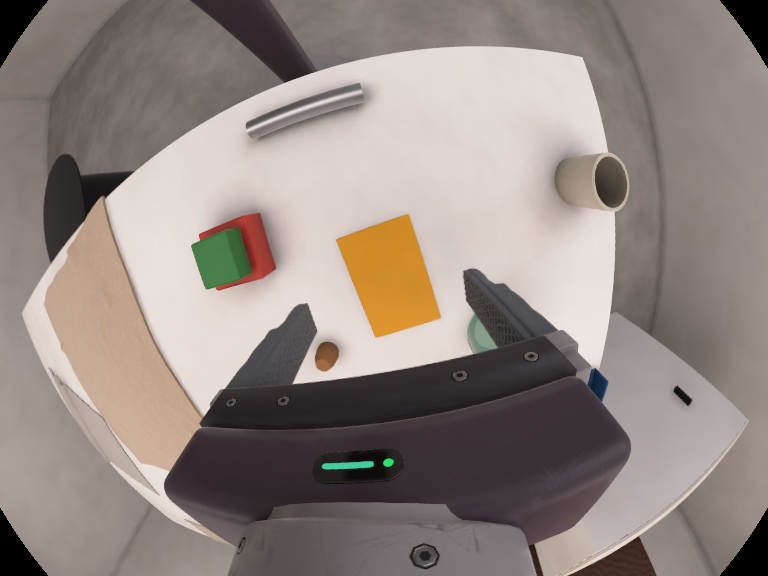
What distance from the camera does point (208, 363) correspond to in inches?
10.84

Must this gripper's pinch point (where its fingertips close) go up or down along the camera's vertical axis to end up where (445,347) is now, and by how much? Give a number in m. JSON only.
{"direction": "down", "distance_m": 0.049}

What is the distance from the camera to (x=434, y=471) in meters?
0.040

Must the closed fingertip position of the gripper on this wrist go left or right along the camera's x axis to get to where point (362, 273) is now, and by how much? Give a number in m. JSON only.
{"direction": "left", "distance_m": 0.021}

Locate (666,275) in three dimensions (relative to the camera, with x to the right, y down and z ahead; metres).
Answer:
(1.589, -0.070, 0.890)

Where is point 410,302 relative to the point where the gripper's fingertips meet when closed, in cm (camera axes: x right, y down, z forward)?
(2.2, 0.3, 5.2)

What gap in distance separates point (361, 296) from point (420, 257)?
2.46 inches

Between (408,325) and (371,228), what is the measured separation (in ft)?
0.311

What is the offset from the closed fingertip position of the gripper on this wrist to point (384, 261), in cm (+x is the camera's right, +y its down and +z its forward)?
(-0.2, -3.3, 4.1)

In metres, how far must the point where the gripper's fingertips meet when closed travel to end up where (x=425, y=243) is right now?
0.069

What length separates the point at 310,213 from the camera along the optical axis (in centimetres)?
21.5

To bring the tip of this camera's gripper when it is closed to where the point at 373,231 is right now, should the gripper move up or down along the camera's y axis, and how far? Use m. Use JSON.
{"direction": "up", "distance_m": 0.057}

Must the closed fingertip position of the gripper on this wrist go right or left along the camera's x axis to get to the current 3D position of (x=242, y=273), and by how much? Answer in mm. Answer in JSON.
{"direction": "left", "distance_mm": 111}

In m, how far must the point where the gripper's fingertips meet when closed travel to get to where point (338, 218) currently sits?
0.085

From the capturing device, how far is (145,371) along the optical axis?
0.288m

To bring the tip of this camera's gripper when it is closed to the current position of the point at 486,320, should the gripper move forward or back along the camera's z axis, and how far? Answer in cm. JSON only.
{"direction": "back", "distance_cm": 4.7}

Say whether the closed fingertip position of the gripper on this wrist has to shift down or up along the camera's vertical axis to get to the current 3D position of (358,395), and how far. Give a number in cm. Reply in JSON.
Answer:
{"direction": "down", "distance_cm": 1.9}

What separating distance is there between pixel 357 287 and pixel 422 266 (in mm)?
60

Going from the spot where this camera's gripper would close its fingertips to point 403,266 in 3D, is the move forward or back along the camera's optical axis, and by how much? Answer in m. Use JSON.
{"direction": "forward", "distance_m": 0.042}

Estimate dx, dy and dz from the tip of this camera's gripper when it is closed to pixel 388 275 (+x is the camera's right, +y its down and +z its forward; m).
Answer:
(0.002, -0.021, 0.045)
